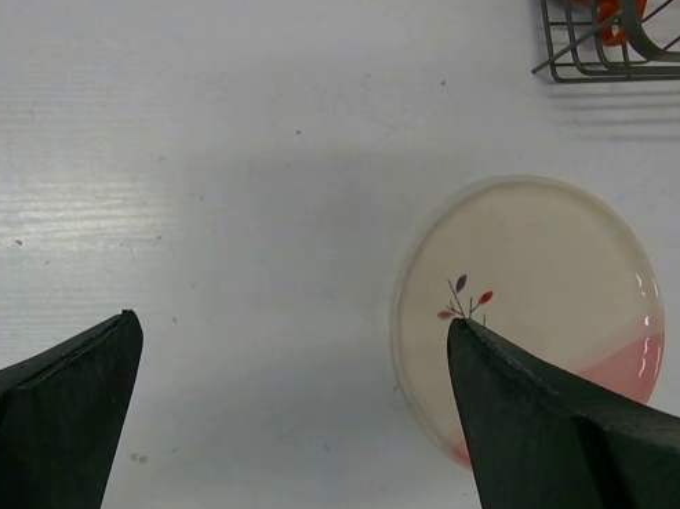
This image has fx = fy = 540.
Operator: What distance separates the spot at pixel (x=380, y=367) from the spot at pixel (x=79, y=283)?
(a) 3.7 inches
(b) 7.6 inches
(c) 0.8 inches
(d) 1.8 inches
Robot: b
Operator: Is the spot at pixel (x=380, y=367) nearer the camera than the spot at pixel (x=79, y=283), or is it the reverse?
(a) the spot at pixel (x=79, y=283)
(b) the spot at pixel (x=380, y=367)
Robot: a
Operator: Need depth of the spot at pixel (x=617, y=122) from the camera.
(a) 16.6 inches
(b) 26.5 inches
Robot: a
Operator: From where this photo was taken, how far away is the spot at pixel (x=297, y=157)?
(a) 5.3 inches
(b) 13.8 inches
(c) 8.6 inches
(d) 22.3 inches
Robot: b
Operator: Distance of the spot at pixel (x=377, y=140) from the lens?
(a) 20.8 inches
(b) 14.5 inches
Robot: b
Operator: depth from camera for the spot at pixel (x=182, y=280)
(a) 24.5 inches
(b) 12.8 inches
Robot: b
